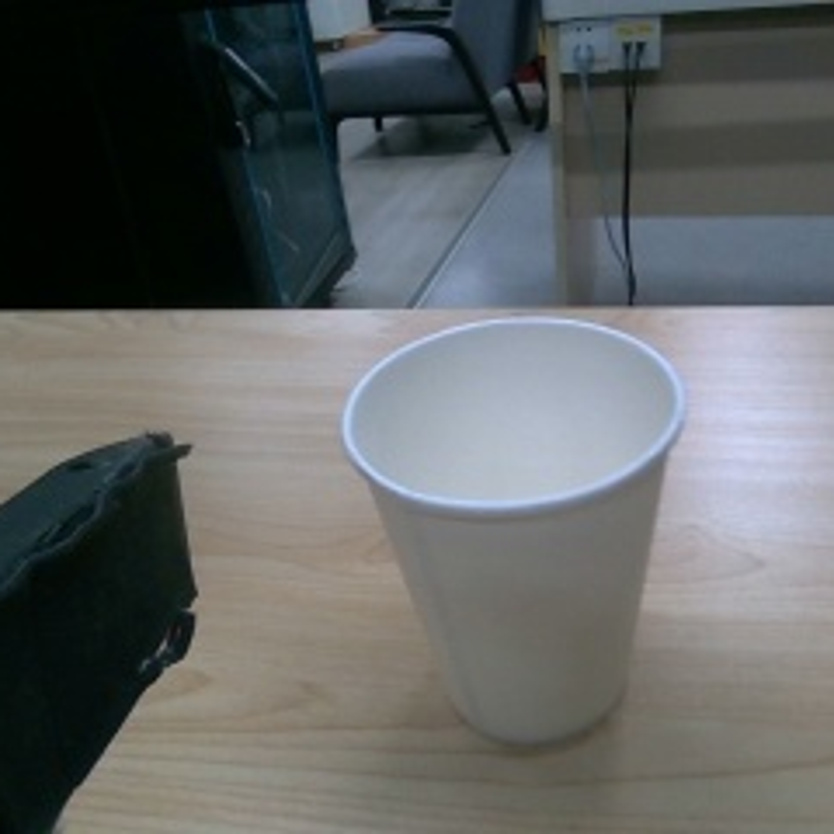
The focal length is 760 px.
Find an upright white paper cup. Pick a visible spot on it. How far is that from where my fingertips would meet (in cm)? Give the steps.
Where the fingertips would meet: at (554, 460), depth ≈ 11.2 cm
Upright white paper cup: at (512, 522), depth ≈ 13.9 cm
Forward = object depth - fingertip depth = 13.9 - 11.2 = 2.7 cm
Right of the fingertips ≈ -0.6 cm
Down from the fingertips ≈ 1.3 cm
Total distance = √(forward² + right² + down²) = √(2.7² + (-0.6)² + 1.3²) = 3.1 cm
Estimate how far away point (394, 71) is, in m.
2.96
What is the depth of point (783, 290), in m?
1.88
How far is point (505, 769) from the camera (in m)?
0.19
